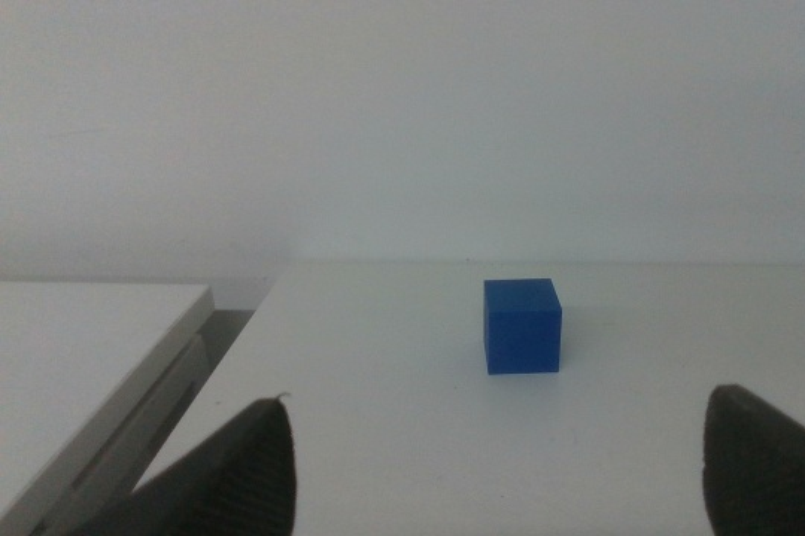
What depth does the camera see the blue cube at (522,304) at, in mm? 447 millimeters
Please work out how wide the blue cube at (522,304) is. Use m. 0.049 meters
